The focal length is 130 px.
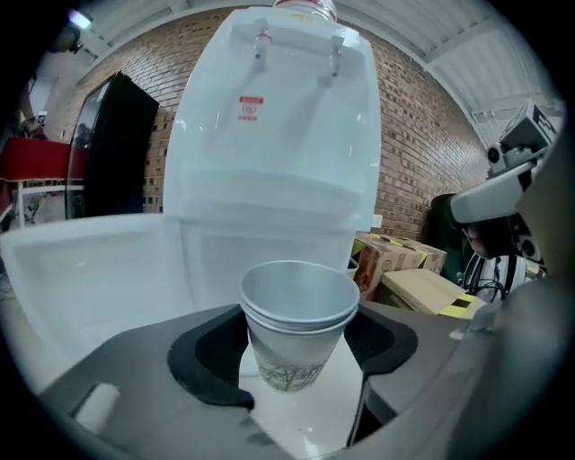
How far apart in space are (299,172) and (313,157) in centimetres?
2.7

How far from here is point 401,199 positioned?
0.82 m

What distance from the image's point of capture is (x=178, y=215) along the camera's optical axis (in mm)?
138

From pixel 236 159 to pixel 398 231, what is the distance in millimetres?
1160

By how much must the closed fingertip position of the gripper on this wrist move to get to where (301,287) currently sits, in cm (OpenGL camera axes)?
(0.3, 0.2, -0.7)

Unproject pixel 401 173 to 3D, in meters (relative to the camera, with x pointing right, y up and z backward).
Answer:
(0.806, 0.416, -0.772)

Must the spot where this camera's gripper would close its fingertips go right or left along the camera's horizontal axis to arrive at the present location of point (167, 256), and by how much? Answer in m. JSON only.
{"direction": "left", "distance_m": 0.171}

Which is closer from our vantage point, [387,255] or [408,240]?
[387,255]

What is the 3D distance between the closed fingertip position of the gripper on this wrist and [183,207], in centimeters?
16.0

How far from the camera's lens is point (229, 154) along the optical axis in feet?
0.44

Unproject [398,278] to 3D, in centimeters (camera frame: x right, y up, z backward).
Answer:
(37.5, -16.1, -37.9)

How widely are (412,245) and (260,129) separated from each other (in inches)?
33.87

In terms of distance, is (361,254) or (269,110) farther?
(361,254)

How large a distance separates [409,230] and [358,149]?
1.15m

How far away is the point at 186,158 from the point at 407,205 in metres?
1.25

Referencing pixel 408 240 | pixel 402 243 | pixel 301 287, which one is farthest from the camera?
pixel 408 240

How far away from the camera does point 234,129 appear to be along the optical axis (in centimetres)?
12.9

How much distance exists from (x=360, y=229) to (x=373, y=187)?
67 mm

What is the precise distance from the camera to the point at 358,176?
17.1 cm

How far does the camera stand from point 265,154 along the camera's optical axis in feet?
0.46

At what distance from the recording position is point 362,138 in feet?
0.51

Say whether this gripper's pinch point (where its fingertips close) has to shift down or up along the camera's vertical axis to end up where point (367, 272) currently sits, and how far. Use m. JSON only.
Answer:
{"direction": "down", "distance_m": 0.097}

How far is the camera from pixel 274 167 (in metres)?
0.15

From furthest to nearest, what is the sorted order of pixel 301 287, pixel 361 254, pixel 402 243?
pixel 402 243
pixel 361 254
pixel 301 287

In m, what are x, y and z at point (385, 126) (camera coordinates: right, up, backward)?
(0.668, 0.729, -0.679)

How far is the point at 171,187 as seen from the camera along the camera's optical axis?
0.13 m

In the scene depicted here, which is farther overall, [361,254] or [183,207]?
[361,254]
